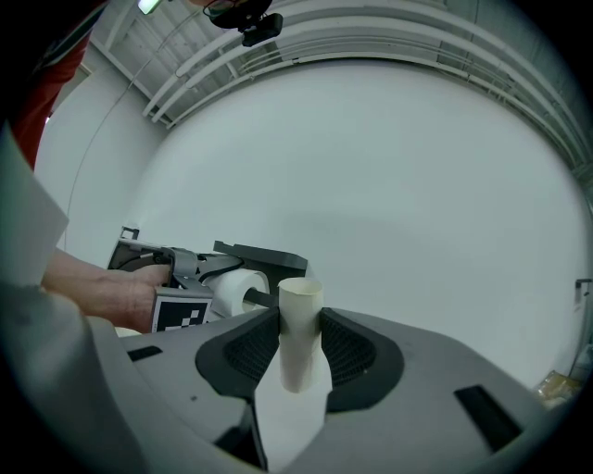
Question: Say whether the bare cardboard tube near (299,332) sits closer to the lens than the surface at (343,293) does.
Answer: yes

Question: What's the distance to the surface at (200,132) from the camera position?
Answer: about 66.9 cm

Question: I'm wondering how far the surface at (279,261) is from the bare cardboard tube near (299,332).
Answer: about 11.7 cm

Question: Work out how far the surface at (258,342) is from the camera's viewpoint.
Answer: about 7.6 cm

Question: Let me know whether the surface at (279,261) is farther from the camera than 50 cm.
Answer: no

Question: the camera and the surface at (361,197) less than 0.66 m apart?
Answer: yes

